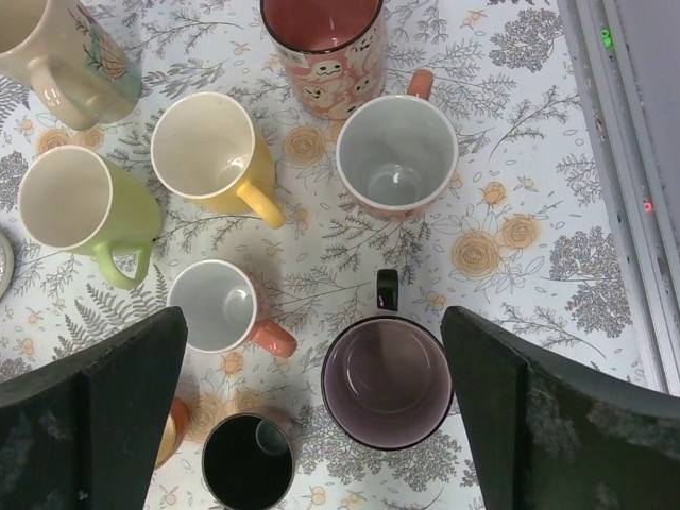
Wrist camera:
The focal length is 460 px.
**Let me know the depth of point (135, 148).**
44.6 cm

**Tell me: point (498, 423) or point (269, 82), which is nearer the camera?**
Point (498, 423)

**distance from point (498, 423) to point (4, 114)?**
56.5 cm

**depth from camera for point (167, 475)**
40.1 cm

